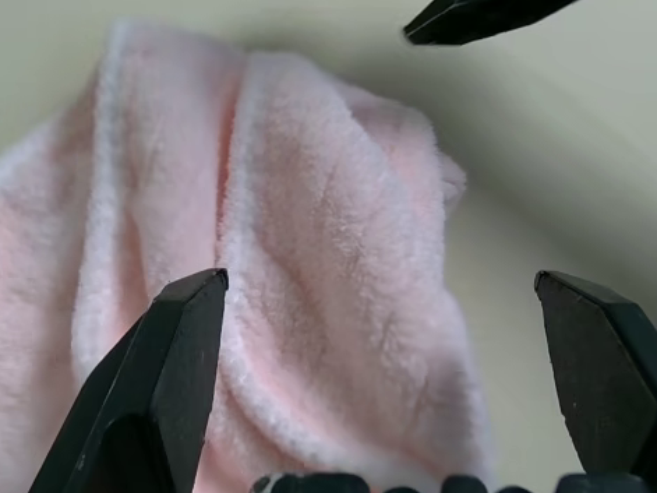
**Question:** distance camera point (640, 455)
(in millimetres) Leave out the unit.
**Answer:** 80

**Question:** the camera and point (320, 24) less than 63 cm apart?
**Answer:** Yes.

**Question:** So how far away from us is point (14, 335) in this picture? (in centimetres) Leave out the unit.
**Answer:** 16.7

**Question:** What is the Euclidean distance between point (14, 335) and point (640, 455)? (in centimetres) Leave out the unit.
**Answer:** 16.6

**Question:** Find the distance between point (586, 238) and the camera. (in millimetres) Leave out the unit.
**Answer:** 249

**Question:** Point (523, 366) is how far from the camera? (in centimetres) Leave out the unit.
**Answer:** 21.1

